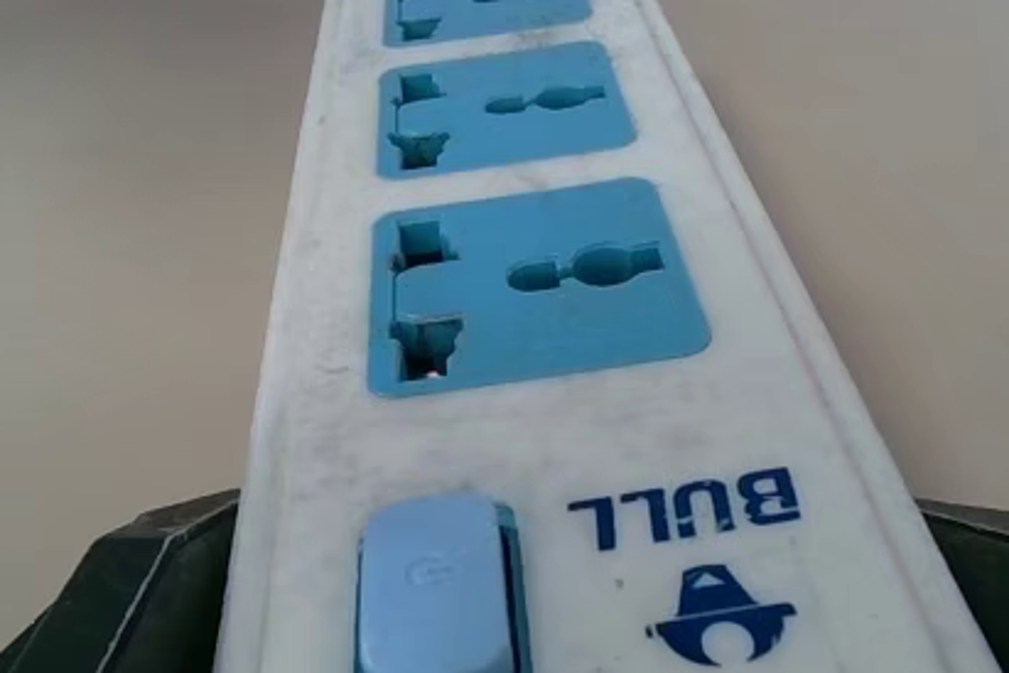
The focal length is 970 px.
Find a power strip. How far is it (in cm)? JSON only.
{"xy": [568, 440], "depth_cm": 7.8}
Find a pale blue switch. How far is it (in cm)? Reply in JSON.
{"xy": [438, 654], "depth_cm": 6.4}
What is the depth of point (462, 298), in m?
0.094
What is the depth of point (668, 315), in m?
0.089
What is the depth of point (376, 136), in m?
0.121
